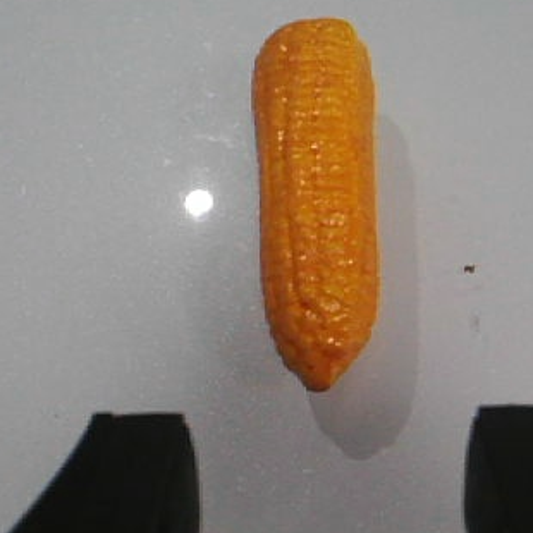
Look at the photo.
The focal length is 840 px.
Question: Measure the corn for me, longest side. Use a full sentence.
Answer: The overall length of the corn works out to 0.132m.

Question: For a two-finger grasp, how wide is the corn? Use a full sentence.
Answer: The span of the corn from edge to edge is 0.039m.

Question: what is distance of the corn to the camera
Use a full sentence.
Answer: In this image, the depth of the corn is roughly 0.290m.

